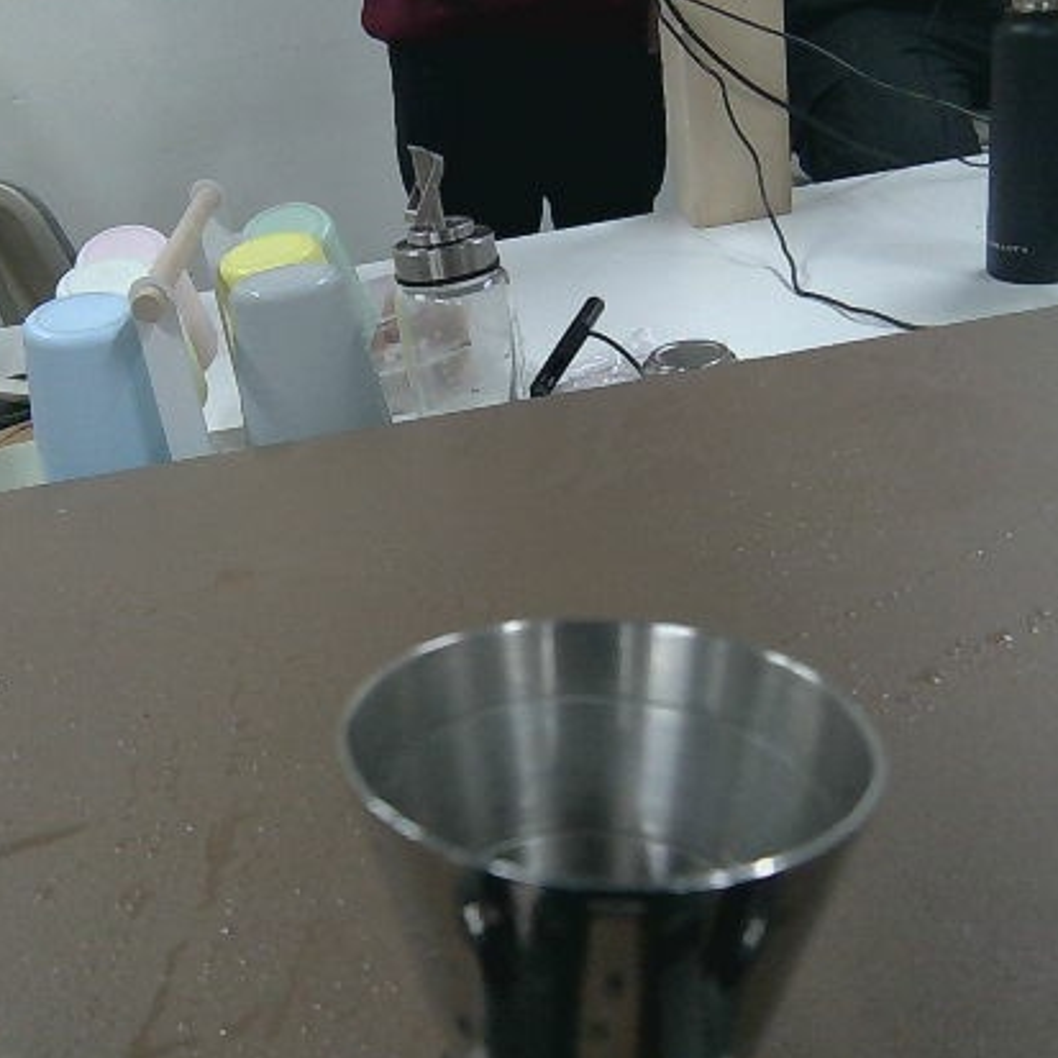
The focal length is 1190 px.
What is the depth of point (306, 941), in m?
0.270
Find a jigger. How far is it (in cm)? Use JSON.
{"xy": [618, 808], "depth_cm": 22.0}
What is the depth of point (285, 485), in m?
0.492
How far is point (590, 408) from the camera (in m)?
0.517
